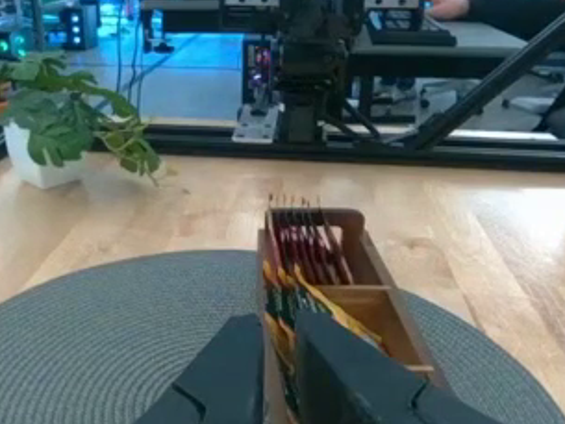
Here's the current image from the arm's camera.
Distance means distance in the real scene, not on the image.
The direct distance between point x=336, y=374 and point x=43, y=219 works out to 527mm.
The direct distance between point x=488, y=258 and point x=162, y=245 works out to 281mm.
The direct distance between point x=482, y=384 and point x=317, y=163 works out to 418mm.
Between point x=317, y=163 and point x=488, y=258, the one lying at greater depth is point x=317, y=163.
